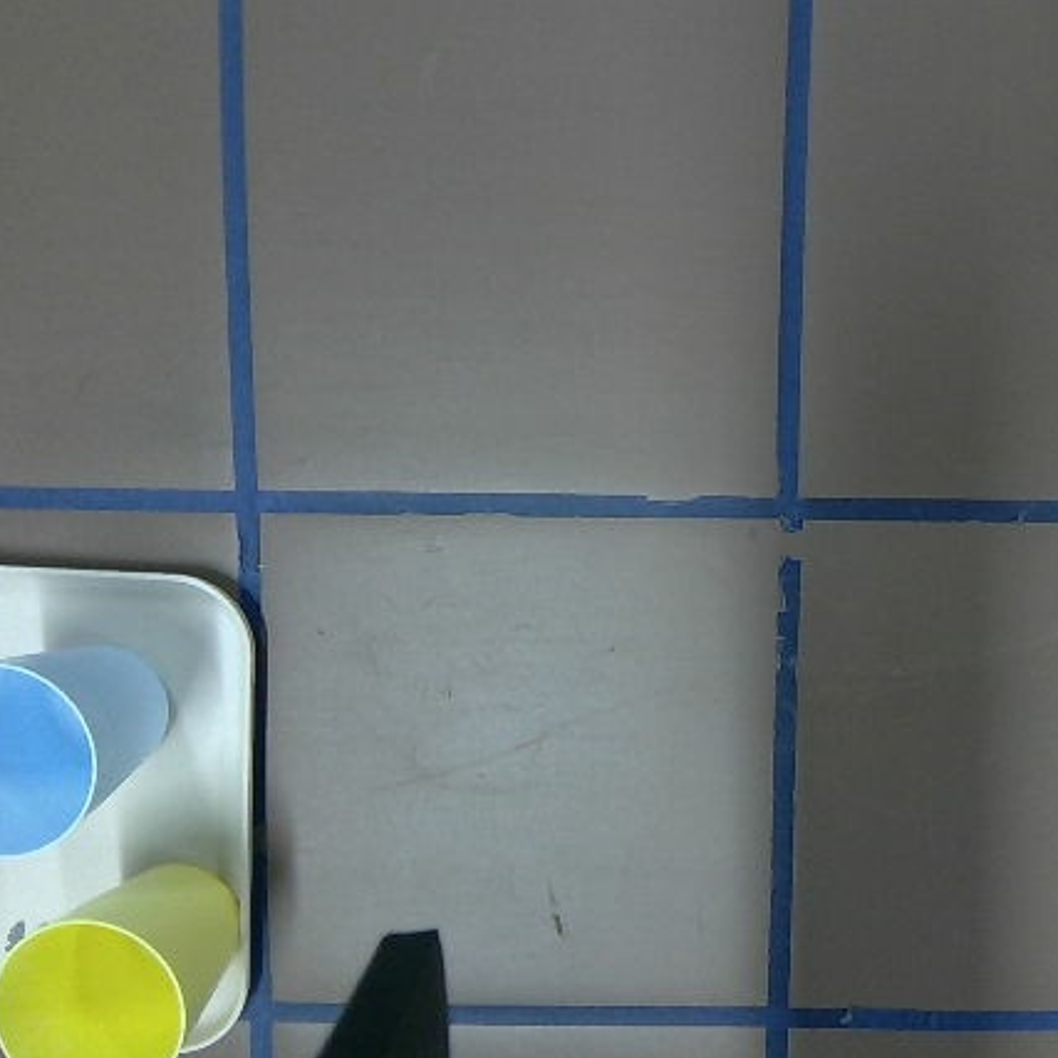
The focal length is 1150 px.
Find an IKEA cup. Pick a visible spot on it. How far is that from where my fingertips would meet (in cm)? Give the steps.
Where the fingertips would meet: pixel (789, 949), depth ≈ 16.0 cm
IKEA cup: pixel (18, 744), depth ≈ 48.3 cm
Forward = object depth - fingertip depth = 48.3 - 16.0 = 32.3 cm
Right of the fingertips ≈ -30.0 cm
Down from the fingertips ≈ 3.0 cm
Distance = √(forward² + right² + down²) = √(32.3² + (-30.0)² + 3.0²) = 44.2 cm
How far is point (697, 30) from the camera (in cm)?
48.2
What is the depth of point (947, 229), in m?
0.493
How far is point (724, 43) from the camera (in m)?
0.483
